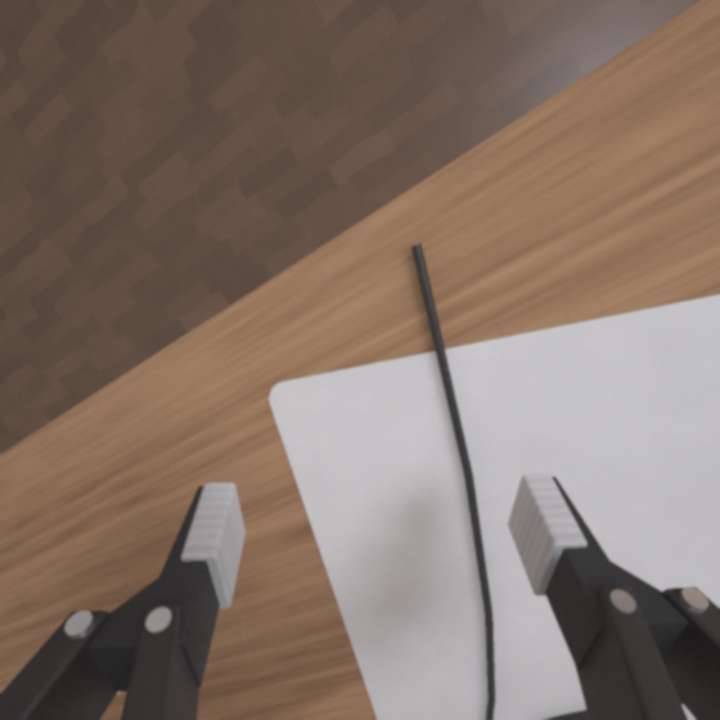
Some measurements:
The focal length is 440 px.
Operator: How far is the fingertip position from the spot at [718, 473] in mm?
Robot: 121 millimetres
Operator: After going 20 millimetres forward, am I still short of the spot at [241, 667]?
Robot: Yes
Operator: For alignment with the spot at [241, 667], is a rightward move of the end effector required?
Robot: No
Operator: Side of the spot at [490, 521] with respect to the end effector: left or right?
Robot: Right
Operator: Please report the distance between the lens and the spot at [490, 521]. Measure in mm.
Robot: 176 millimetres
